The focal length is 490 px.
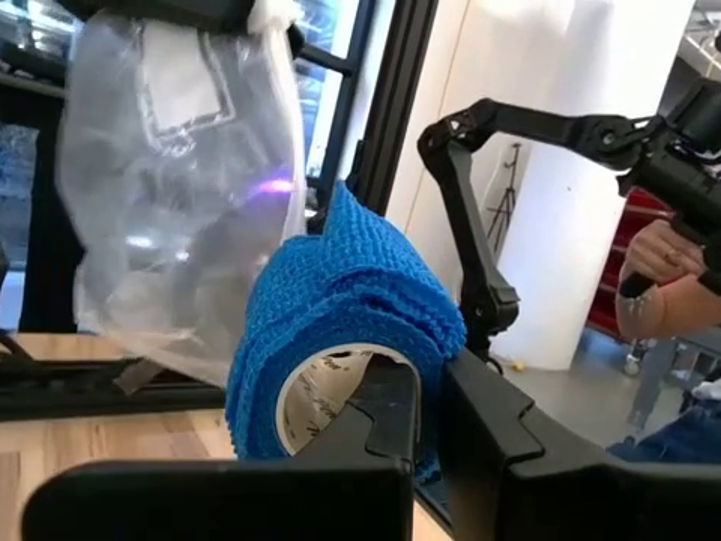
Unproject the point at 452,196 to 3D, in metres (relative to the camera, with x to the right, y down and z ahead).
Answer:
(0.131, -0.105, 0.689)

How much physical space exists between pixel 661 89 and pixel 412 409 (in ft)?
10.814

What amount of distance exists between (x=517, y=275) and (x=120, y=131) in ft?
10.372

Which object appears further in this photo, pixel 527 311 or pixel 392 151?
pixel 527 311

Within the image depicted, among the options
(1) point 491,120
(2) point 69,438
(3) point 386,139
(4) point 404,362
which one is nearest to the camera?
(4) point 404,362

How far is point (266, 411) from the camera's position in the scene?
9.8 centimetres

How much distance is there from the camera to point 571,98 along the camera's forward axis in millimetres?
2740

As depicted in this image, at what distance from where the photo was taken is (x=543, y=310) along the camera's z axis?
3.063 meters

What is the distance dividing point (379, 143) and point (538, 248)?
2.757 metres

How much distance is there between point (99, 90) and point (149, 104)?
0.065 ft

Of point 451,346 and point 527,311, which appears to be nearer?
point 451,346

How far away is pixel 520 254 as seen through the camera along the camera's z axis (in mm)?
3107

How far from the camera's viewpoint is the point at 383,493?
0.035 meters

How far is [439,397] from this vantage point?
0.089 meters

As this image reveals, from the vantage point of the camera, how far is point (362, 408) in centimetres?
7.1

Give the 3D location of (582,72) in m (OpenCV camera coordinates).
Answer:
(1.243, -1.107, 2.695)

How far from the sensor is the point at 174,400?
0.464 meters

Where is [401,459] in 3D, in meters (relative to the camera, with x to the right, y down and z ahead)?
(0.005, 0.022, 0.057)

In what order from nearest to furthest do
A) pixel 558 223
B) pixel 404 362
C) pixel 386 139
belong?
pixel 404 362, pixel 386 139, pixel 558 223

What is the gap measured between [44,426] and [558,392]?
9.596ft

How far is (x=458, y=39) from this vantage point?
2.686m

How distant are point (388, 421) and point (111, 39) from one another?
0.155 metres
